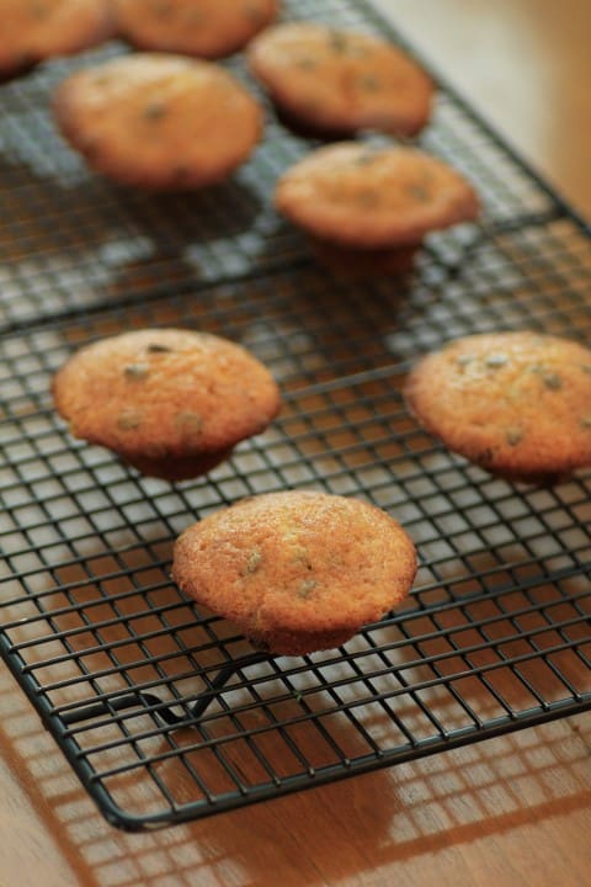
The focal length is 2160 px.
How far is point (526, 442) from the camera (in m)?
0.670
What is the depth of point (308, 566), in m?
0.614
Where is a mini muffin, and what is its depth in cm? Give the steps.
Position in the image: (296, 568)
Opposite edges: (172, 566), (414, 568)
Size in pixels = sqrt((414 - 172)**2 + (568 - 566)**2) = 242 px
Physical size ~ 6.9 cm
Depth = focal length * physical size / size in pixels = 2160 * 6.9 / 242 = 61.6 cm
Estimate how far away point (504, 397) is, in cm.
68.1
